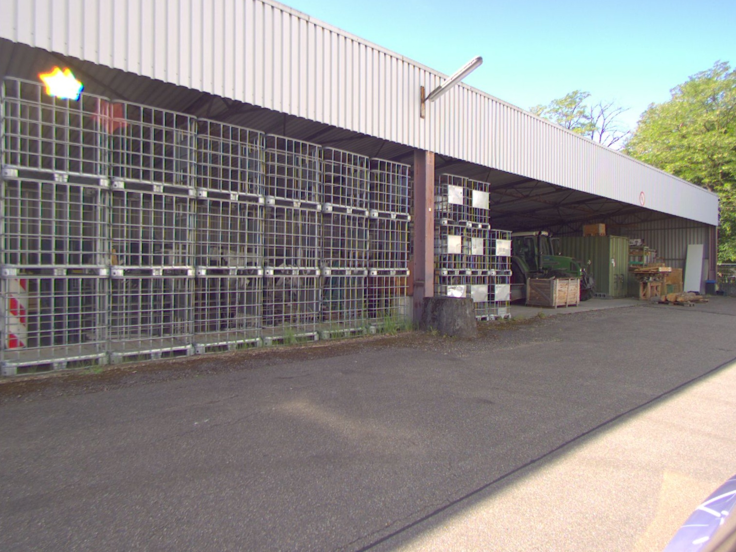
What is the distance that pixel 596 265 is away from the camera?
23950 millimetres

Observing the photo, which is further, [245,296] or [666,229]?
[666,229]

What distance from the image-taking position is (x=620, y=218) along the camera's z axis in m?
33.4

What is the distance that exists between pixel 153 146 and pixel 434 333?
248 inches

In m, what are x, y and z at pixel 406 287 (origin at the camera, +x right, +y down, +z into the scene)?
(0.81, 0.24, 10.42)

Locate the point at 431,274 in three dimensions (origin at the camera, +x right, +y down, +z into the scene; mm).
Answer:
(1405, -38, 10999)

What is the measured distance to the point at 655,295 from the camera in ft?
80.6

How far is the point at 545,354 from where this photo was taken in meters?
8.25

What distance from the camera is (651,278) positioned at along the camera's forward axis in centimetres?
2301

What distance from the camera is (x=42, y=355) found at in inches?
239

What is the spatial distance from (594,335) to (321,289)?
6014 millimetres

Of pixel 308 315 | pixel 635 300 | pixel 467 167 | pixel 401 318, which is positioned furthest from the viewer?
pixel 635 300

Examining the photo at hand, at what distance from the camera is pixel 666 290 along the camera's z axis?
25.1 m

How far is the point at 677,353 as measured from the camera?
869 cm

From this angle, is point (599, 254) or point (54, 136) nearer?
point (54, 136)

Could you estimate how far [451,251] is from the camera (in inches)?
452

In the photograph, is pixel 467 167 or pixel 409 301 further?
pixel 467 167

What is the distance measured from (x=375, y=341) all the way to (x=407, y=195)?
3.29 meters

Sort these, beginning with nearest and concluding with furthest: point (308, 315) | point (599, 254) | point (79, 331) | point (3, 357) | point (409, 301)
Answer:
point (3, 357) < point (79, 331) < point (308, 315) < point (409, 301) < point (599, 254)

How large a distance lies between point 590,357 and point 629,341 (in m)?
2.45

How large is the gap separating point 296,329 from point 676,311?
45.9ft

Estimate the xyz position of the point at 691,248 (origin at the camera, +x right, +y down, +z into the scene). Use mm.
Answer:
(19171, -1575, 30677)

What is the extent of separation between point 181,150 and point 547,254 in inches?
697
